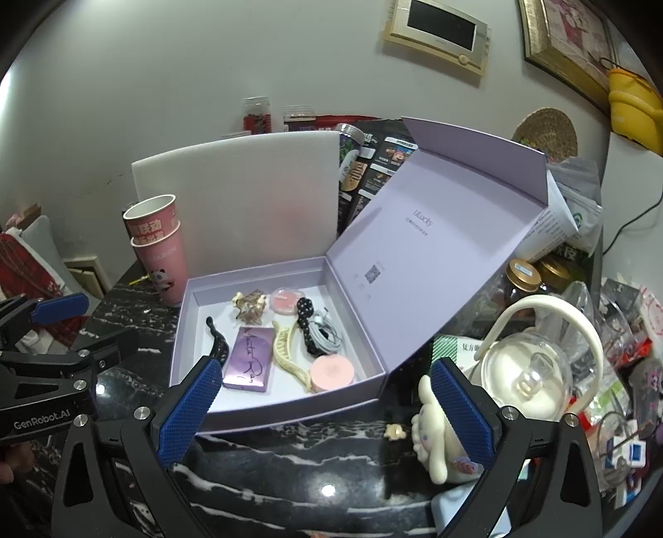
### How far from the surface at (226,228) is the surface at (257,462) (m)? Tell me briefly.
Around 0.320 metres, point to point.

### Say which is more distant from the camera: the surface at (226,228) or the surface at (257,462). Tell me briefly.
The surface at (226,228) lies farther out.

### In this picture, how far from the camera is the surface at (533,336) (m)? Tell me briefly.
I'd say 0.134 metres.

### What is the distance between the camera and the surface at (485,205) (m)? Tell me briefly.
It's 0.213 metres away.

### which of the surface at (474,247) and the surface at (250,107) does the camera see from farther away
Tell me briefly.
The more distant is the surface at (250,107).

